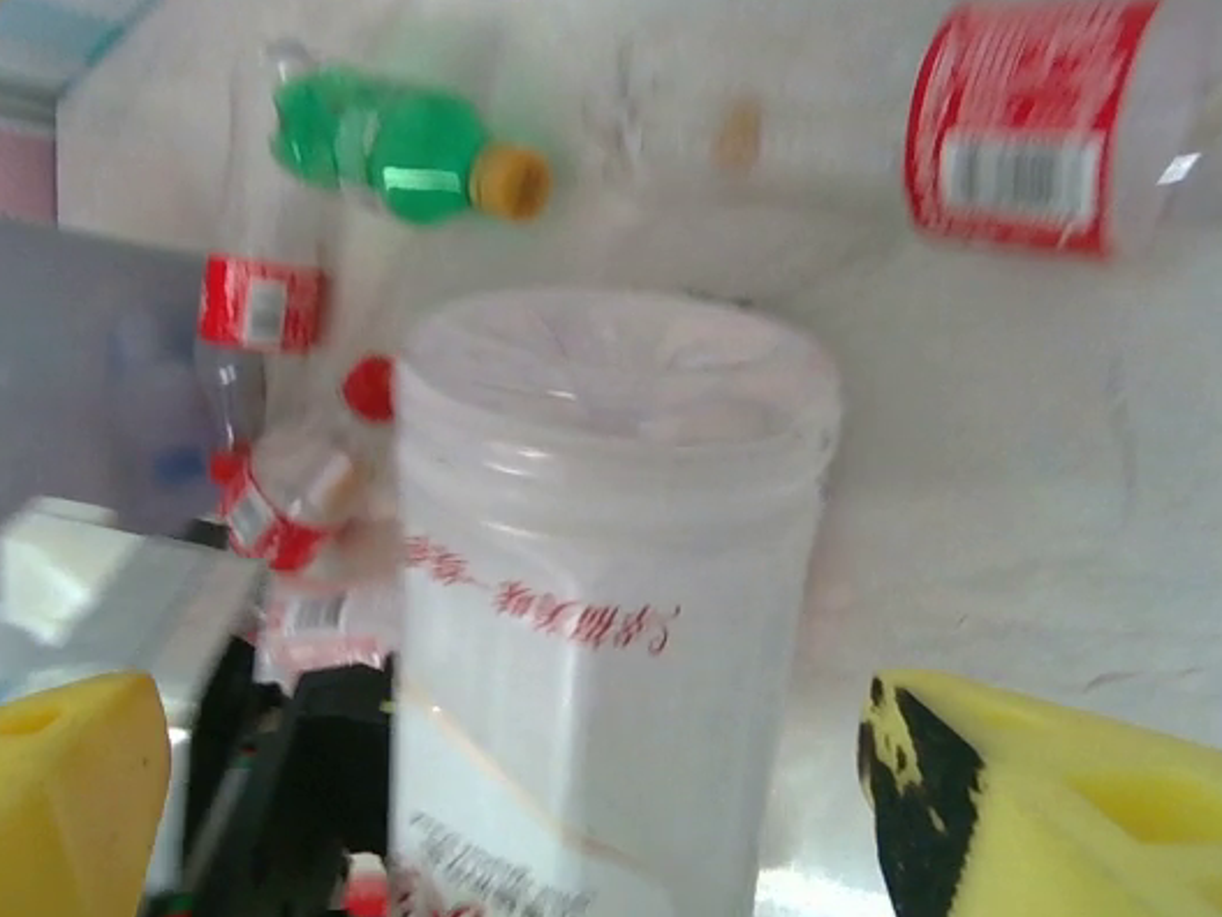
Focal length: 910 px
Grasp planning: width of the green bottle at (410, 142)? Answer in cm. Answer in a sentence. That'd be about 5.6 cm.
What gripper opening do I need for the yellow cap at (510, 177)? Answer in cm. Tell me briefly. About 3.2 cm.
